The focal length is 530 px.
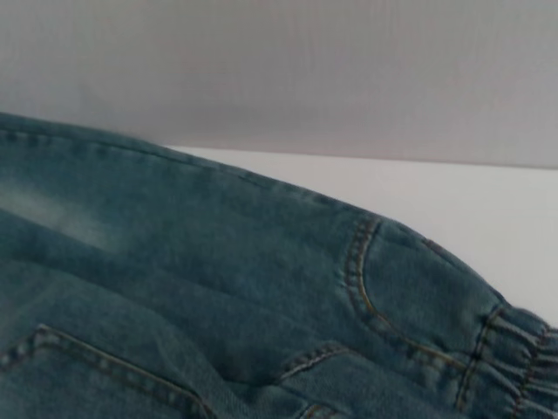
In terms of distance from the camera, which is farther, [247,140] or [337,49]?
[247,140]

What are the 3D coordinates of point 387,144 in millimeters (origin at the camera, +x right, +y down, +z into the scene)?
(81, -53, 419)

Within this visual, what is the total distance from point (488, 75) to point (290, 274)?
0.178 meters

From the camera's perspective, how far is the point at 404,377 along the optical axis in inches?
12.12

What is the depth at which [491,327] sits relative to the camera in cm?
31.1

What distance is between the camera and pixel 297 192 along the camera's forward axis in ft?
1.272

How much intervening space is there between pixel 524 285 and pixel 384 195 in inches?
4.55

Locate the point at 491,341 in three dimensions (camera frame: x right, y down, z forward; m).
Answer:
(0.119, 0.075, 0.308)

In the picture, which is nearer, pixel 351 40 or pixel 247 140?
pixel 351 40

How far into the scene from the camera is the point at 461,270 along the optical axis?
1.111ft

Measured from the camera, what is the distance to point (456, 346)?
12.32 inches

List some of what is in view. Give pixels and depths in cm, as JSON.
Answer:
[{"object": "shorts", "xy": [219, 279], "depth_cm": 36.5}, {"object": "waist", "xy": [523, 358], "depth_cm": 29.9}]

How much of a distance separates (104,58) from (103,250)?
139 millimetres

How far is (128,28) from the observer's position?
1.144ft

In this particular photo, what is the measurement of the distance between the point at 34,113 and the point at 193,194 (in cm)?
18.5

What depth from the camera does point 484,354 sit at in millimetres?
306

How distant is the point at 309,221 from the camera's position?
0.376 meters
